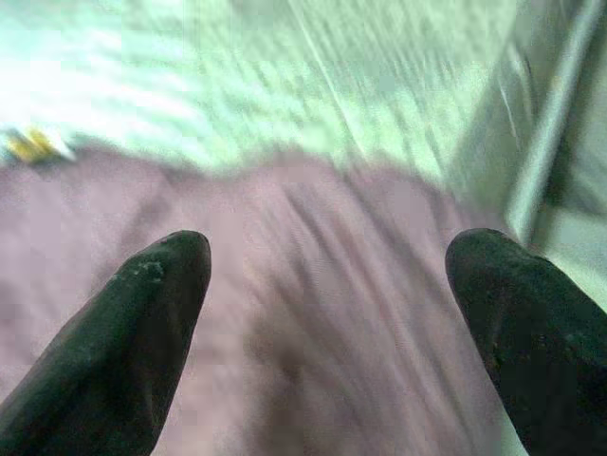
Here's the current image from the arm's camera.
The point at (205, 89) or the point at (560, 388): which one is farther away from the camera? The point at (205, 89) sits farther back.
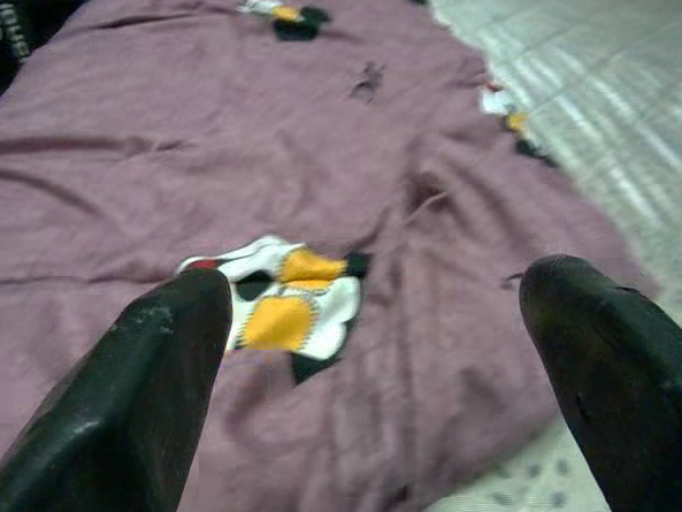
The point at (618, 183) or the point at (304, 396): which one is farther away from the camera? The point at (618, 183) sits farther back.
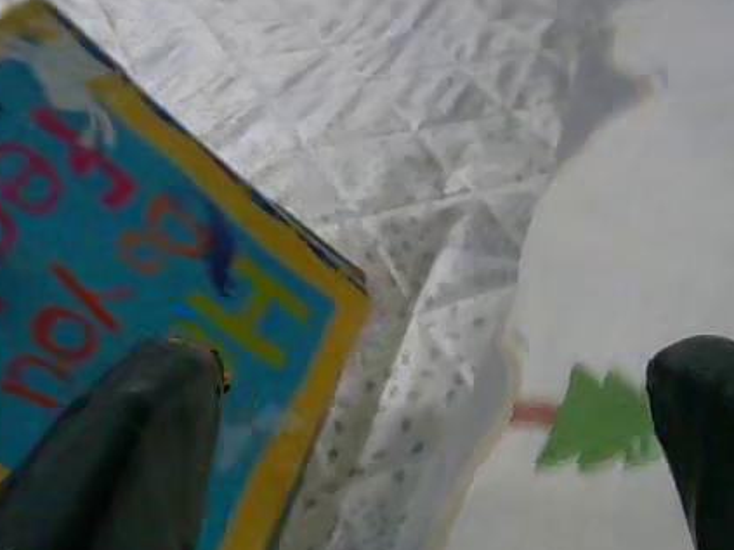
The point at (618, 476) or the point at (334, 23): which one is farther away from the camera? The point at (334, 23) sits farther back.
